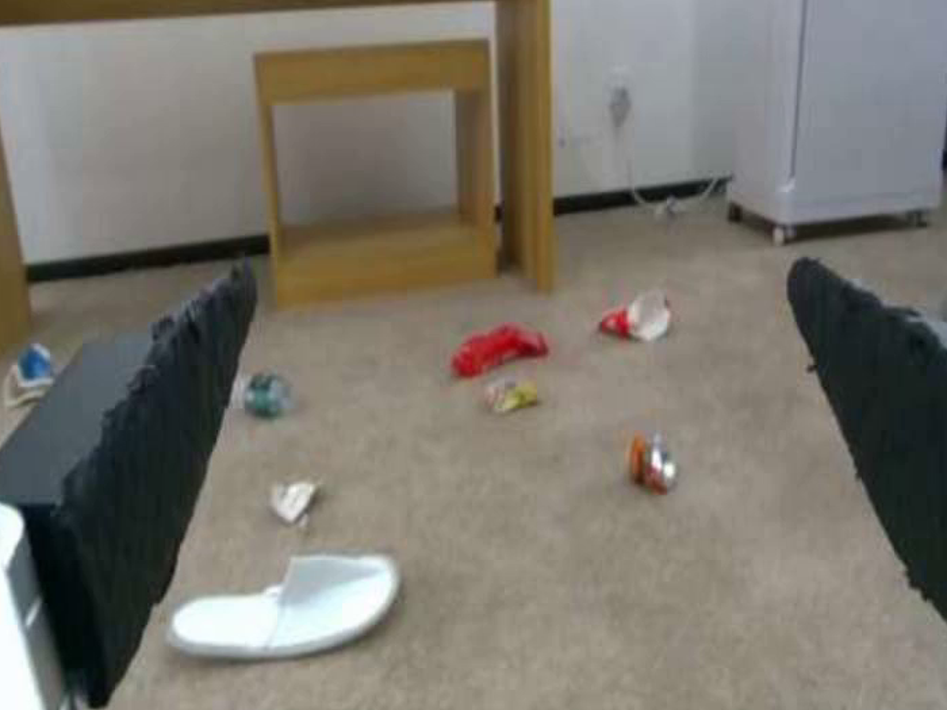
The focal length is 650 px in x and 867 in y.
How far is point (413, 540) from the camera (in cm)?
89.2
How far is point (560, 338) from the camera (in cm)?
143.0
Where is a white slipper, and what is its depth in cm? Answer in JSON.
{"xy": [330, 598], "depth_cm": 76.1}
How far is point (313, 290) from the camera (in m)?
1.671
